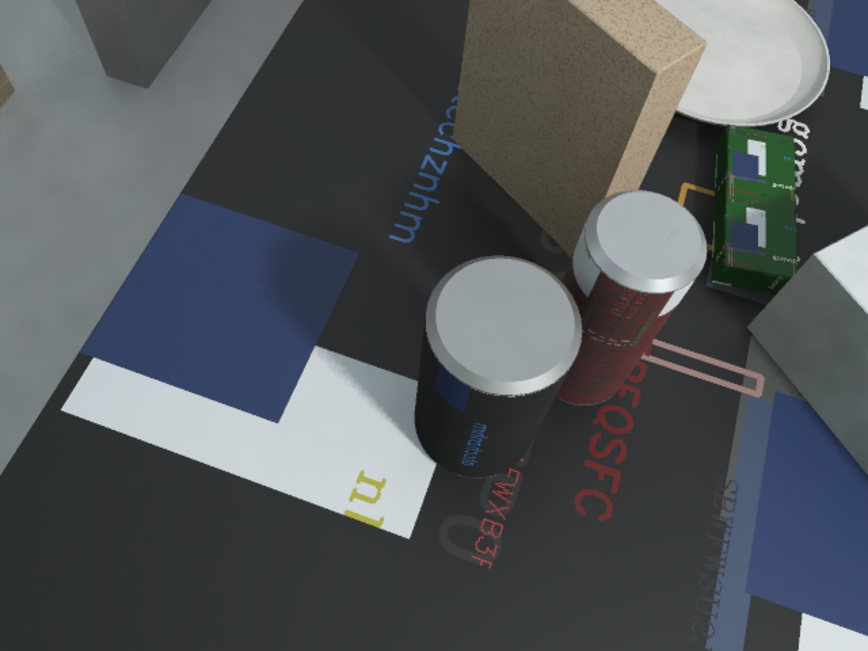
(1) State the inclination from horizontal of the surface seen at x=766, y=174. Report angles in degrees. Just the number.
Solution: 0
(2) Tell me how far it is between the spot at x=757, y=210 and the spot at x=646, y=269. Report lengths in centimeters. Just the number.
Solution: 20.2
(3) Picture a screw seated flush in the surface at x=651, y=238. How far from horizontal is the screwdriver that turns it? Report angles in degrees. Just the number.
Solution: 90
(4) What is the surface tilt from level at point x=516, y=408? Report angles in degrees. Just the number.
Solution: 90
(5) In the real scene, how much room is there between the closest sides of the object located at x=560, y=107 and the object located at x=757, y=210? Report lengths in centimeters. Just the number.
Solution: 6.1
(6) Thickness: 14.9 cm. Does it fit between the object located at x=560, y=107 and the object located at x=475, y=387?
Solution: nope
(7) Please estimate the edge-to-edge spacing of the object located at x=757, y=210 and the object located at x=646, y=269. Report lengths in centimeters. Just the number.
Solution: 8.0
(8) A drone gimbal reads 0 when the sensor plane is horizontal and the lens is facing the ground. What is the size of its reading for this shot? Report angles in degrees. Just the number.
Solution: 28
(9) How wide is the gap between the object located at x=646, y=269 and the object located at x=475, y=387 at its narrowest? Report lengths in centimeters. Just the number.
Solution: 1.2
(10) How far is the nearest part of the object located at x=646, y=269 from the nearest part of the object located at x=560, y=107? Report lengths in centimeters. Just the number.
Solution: 4.3
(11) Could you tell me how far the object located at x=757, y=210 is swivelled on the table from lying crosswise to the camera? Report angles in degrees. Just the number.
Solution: 79
